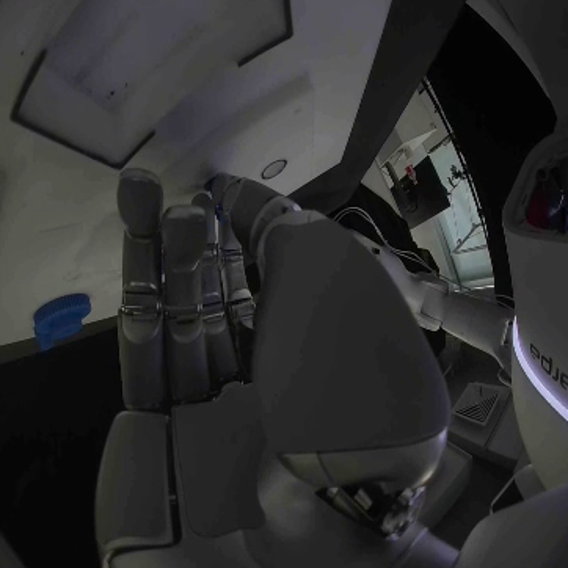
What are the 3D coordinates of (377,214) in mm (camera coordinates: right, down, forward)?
(600, -347, 1249)

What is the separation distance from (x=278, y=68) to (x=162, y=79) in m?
0.051

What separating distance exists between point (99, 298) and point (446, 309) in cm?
64.4

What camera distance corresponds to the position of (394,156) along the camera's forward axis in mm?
1264

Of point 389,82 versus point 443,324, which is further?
point 443,324

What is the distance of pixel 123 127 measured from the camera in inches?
1.69

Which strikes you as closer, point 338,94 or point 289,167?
point 338,94

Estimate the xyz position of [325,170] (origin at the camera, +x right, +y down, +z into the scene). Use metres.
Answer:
(0.050, -0.108, 0.235)

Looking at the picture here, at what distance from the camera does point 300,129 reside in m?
0.124

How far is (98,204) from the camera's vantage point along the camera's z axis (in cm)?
8.0

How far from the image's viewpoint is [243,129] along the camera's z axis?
9.5 cm

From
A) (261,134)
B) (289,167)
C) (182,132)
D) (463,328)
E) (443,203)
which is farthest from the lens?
(443,203)

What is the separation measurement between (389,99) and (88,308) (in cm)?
32.6

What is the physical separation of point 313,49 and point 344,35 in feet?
0.056

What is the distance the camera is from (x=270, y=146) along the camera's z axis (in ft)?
0.406

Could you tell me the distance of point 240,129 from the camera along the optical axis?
9.4 cm

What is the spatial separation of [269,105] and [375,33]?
64 mm

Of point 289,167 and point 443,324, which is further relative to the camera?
point 443,324

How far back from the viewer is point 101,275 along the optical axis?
0.456ft

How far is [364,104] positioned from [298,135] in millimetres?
63

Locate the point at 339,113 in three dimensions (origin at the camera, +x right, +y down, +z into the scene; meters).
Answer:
(0.042, -0.098, 0.131)

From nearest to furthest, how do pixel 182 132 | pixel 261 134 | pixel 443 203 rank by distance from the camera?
pixel 182 132 < pixel 261 134 < pixel 443 203

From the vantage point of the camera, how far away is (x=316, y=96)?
0.100 metres
